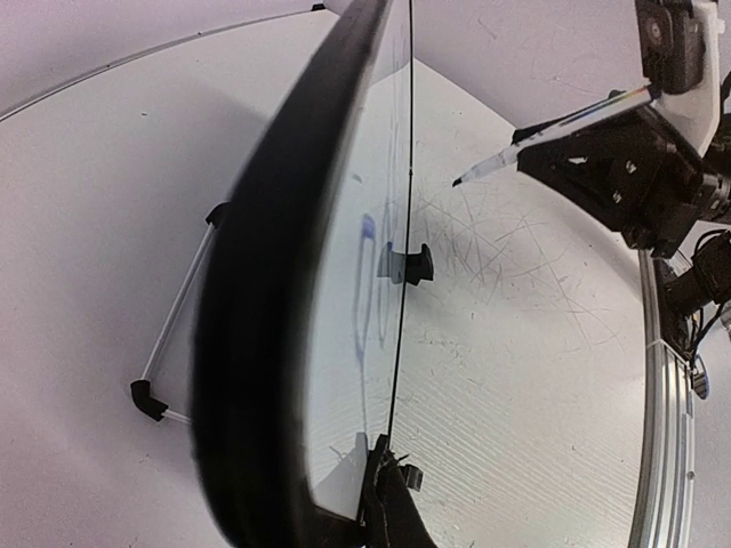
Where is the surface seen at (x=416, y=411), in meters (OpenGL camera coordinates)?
(0.040, -0.096, -0.245)

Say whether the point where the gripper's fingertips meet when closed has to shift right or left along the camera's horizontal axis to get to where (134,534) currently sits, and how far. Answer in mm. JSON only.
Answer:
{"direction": "left", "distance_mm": 114}

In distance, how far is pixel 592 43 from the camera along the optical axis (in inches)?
18.32

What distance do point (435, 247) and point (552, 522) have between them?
25.4cm

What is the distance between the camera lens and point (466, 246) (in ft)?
1.176

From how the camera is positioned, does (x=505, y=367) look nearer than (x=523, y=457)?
No

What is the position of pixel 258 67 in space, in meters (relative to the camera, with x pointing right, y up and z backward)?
(-0.115, 0.236, -0.411)

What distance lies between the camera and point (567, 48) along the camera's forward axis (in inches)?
19.38

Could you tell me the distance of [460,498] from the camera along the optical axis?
8.64 inches

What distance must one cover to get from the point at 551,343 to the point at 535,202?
0.690 ft

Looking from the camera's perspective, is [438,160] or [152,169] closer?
[152,169]

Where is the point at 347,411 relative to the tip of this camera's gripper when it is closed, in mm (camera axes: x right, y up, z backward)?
(-5, -34, -125)

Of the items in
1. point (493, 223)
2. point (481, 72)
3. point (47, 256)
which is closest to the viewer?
point (47, 256)

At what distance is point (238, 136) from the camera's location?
12.96 inches

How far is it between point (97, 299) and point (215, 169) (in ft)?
0.471

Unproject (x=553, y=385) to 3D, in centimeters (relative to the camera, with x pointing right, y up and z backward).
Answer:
(17.4, -10.4, -30.2)

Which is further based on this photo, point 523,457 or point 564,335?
point 564,335

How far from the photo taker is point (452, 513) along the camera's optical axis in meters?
0.212

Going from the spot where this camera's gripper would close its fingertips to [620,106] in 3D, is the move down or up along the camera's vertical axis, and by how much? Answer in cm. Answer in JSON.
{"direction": "up", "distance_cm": 13.9}

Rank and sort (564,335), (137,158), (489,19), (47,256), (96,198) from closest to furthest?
(47,256)
(96,198)
(137,158)
(564,335)
(489,19)

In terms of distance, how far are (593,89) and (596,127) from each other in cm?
47.1

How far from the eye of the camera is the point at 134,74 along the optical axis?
0.330 meters

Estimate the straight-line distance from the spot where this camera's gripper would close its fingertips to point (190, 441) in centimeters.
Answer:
13.6

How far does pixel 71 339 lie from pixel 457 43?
2.232ft

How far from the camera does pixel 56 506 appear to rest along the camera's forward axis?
0.439ft

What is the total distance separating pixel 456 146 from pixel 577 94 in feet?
0.926

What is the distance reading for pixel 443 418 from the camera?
24.9 cm
